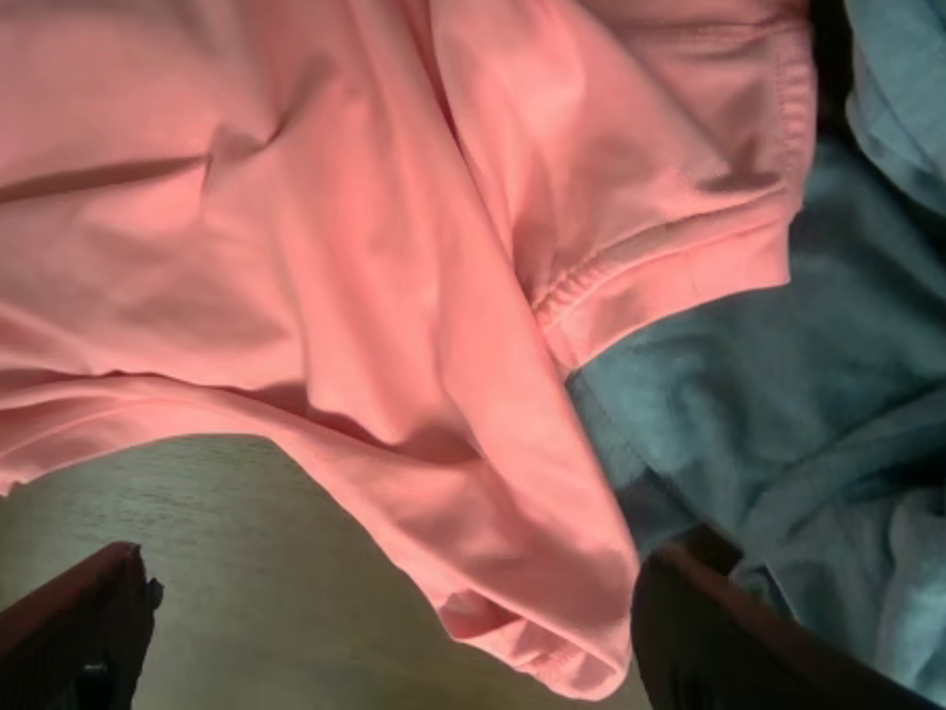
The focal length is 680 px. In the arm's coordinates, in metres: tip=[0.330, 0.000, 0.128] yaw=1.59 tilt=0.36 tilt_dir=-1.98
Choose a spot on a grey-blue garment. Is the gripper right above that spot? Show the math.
Grey-blue garment: pixel (831, 413)
Going straight down, the gripper lands at: (529, 329)
Gap right in the image: about 0.083 m
Gap up in the image: about -0.010 m
Image right, in the arm's axes = (cos(yaw), sin(yaw)) = (cos(1.59), sin(1.59)) = (-0.019, 1.000)
Image up, in the arm's axes = (-sin(yaw), cos(yaw)) = (-1.000, -0.019)
Move = gap right * image right + gap up * image up = 0.083 * (-0.019, 1.000) + (-0.010) * (-1.000, -0.019) = (0.008, 0.083) m
Goal = tip + move = (0.330, 0.000) + (0.008, 0.083) = (0.338, 0.083) m
Length of the move = sqrt(0.008^2 + 0.083^2) = 0.083 m
Lined up (within 0.02 m)? 0.083 >= 0.02, so no
